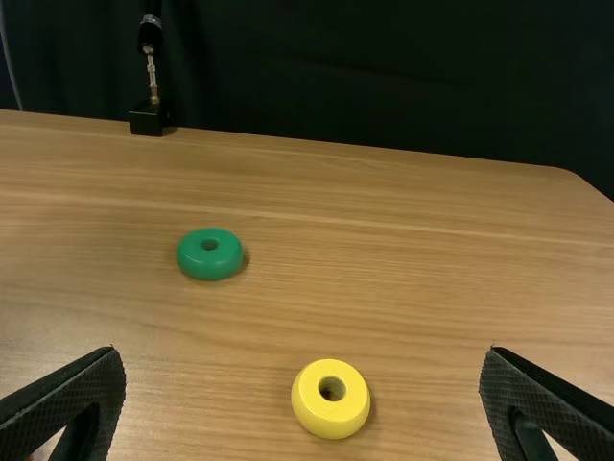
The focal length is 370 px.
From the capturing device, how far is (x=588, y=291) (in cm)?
36.0

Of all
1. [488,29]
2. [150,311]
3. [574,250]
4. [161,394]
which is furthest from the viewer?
[488,29]

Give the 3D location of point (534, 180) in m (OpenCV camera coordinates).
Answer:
(0.360, -0.080, 0.568)

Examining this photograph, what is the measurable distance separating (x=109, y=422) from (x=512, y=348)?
30.1 cm

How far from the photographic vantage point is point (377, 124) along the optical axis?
69.4 centimetres

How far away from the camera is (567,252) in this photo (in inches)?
16.32

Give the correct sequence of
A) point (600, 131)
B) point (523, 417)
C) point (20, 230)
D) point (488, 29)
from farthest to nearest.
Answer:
point (600, 131)
point (488, 29)
point (20, 230)
point (523, 417)

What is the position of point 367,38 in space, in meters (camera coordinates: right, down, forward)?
(0.112, -0.324, 0.620)

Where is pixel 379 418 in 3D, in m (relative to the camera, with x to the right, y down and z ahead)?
(0.050, 0.119, 0.237)

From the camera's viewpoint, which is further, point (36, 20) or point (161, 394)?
point (36, 20)

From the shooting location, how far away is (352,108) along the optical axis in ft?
2.24

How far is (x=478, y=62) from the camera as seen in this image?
624mm

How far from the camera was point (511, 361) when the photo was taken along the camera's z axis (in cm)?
8.2

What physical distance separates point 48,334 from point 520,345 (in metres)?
0.36

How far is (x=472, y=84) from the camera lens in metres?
0.64

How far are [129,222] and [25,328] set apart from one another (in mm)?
141

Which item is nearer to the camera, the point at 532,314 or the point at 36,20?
the point at 532,314

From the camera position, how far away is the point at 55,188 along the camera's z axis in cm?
41.5

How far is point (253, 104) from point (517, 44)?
45.8cm

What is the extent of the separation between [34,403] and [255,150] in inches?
20.02

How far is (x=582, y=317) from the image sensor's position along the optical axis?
1.083 ft

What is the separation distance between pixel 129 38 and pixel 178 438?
65.5 centimetres
